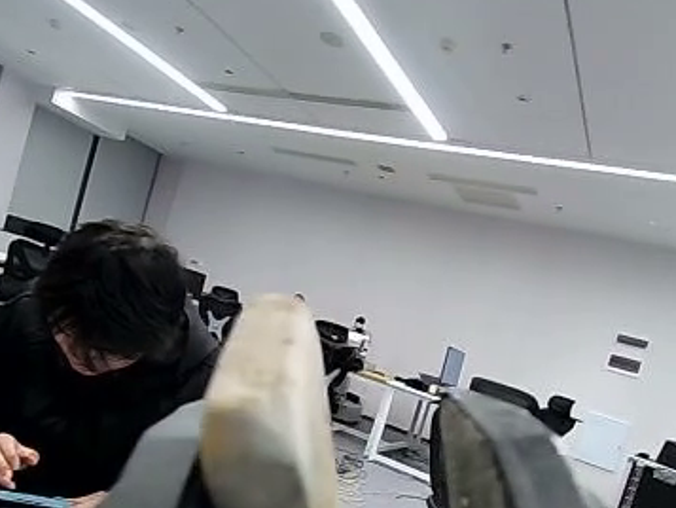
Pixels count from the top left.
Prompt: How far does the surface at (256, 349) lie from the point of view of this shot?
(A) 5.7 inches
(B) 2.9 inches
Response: B

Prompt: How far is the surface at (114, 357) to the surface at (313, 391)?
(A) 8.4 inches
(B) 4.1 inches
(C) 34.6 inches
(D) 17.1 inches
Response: C

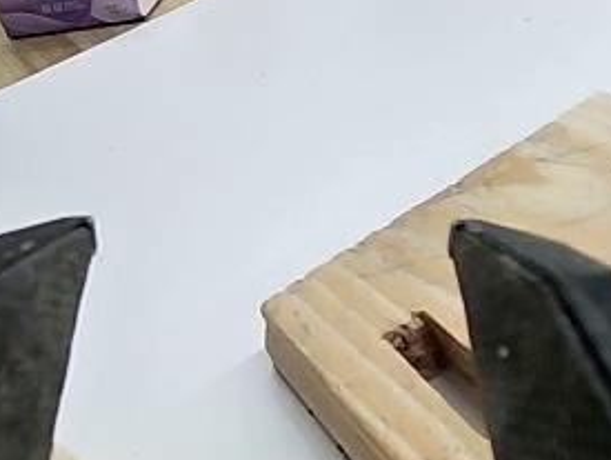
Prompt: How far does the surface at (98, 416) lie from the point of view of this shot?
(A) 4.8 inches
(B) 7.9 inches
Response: B

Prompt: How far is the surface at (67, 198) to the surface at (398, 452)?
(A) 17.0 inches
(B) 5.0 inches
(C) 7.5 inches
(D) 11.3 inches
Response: C

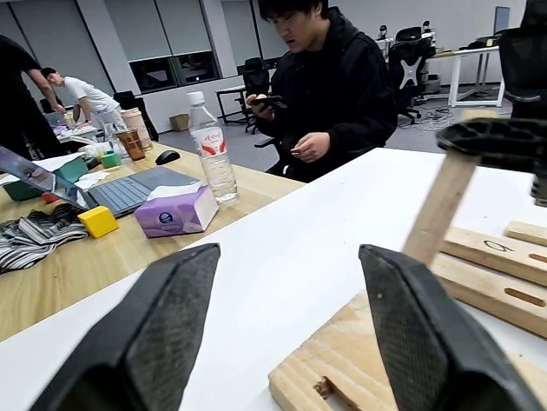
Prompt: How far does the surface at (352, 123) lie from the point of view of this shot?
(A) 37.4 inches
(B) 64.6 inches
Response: A

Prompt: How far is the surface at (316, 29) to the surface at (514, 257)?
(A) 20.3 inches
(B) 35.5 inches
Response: B

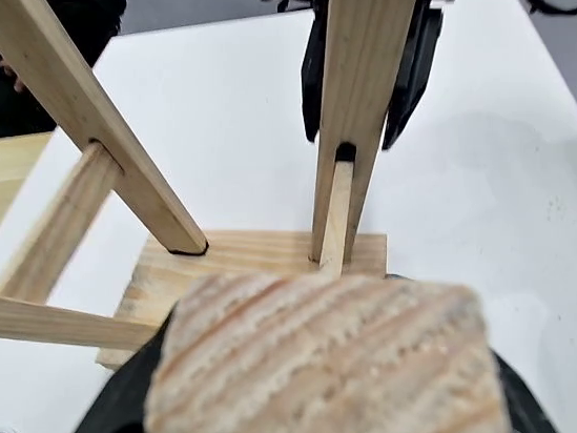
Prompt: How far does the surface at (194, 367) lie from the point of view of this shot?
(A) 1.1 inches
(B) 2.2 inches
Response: B

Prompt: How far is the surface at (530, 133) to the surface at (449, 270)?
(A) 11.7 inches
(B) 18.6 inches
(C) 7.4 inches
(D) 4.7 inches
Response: C

